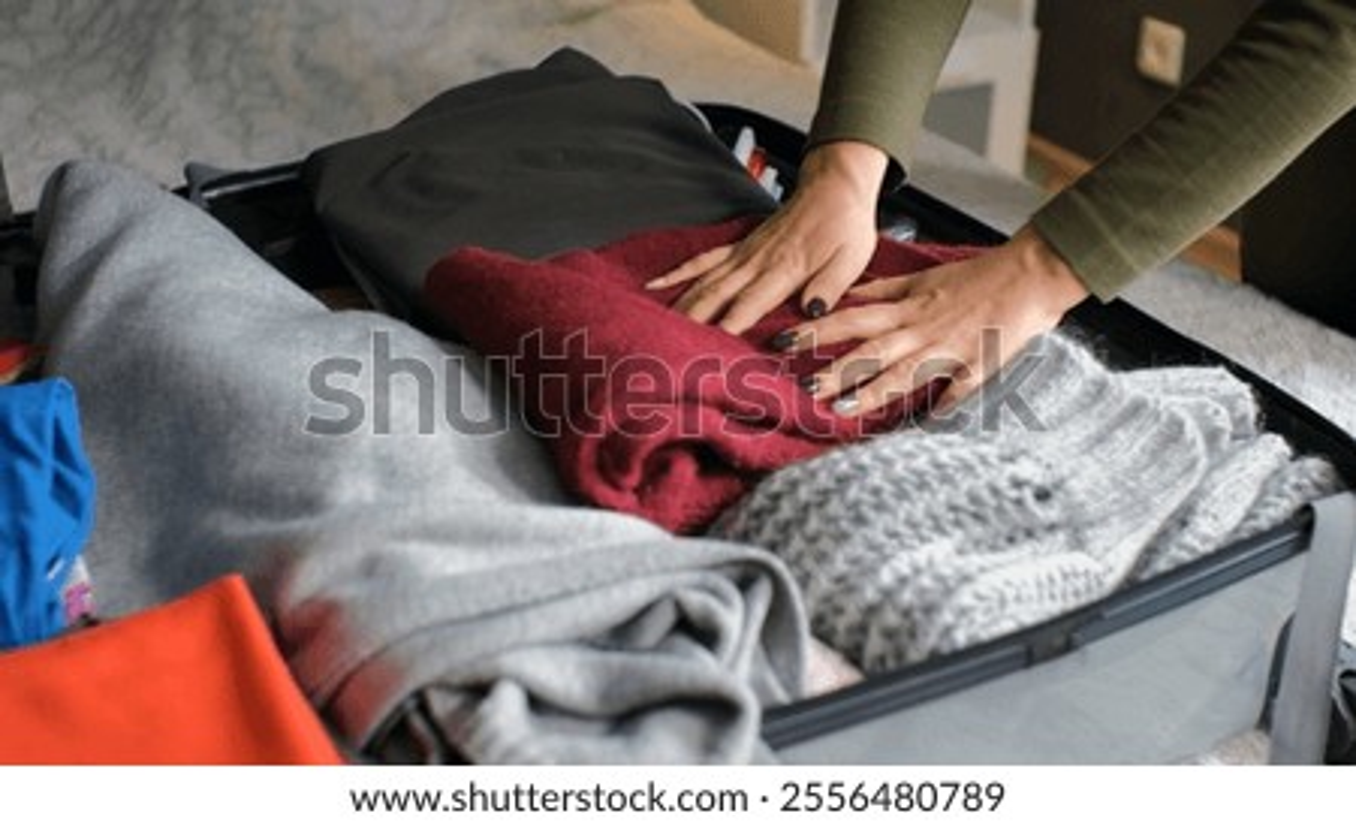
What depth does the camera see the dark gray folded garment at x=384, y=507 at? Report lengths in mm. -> Its depth is about 1465 mm.
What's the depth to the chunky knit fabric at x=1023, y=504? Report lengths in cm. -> It's 152.4 cm away.
